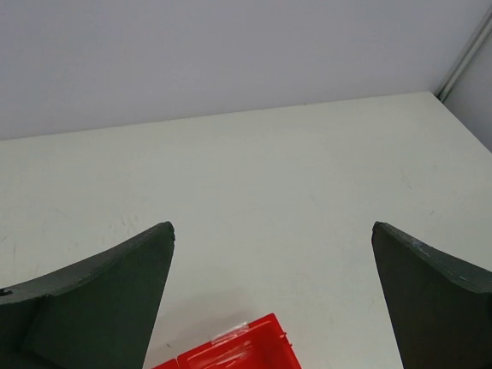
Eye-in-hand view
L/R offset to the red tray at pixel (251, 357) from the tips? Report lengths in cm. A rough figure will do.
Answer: For the red tray at pixel (251, 357): 3cm to the left.
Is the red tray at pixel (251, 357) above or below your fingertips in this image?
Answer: The red tray at pixel (251, 357) appears below the fingertips in the image.
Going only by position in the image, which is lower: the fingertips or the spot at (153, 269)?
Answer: In the image, the spot at (153, 269) appears lower than the fingertips.
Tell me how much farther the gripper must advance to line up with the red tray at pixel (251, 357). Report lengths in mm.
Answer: Roughly 27mm ahead of the tips.
